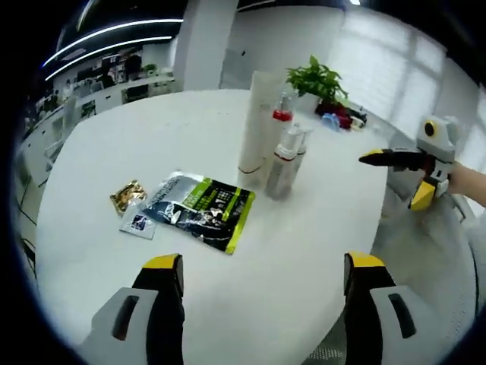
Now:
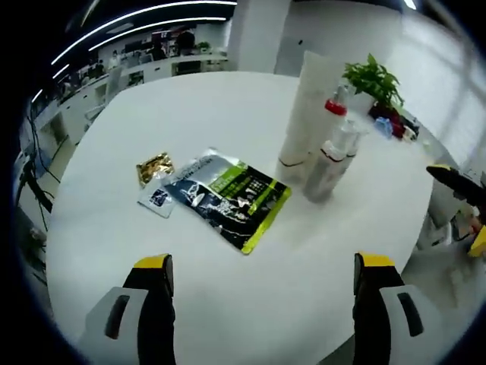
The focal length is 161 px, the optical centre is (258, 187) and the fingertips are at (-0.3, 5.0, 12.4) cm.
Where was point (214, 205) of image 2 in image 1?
[191, 219]
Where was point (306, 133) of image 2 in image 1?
[259, 142]
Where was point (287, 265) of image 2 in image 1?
[267, 256]
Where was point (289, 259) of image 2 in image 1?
[268, 251]
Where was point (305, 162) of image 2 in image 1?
[262, 166]
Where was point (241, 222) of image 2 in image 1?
[219, 228]
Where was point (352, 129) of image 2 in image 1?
[299, 130]
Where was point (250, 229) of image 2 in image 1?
[227, 233]
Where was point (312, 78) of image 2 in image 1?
[259, 95]
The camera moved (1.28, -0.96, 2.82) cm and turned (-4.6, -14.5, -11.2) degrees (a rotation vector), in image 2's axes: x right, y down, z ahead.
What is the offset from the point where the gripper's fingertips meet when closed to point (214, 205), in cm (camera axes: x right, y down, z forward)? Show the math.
Match in image 1: (191, 219)
Lens distortion: too large to triangulate
Estimated depth ≈ 19.9 cm
Right of the camera ≈ -5.6 cm
Down from the camera ≈ 2.4 cm
Offset = (right, down, depth) − fingertips = (-5.6, 2.4, 19.9) − (-0.3, 5.0, 12.4) = (-5.3, -2.6, 7.5) cm
Between the fingers? no
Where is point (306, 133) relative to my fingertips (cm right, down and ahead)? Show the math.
Match in image 1: (259, 142)
Lens distortion: small
Corrected for the turn = (259, 142) rotated by (4.6, 14.5, 11.2) degrees = (312, 131)
Disparity in x = 312 − 306 = 6 px, too small to triangulate
Estimated depth ≈ 19.1 cm
Right of the camera ≈ 6.1 cm
Down from the camera ≈ -6.9 cm
Offset = (right, down, depth) − fingertips = (6.1, -6.9, 19.1) − (-0.3, 5.0, 12.4) = (6.4, -11.9, 6.7) cm
Between the fingers? no
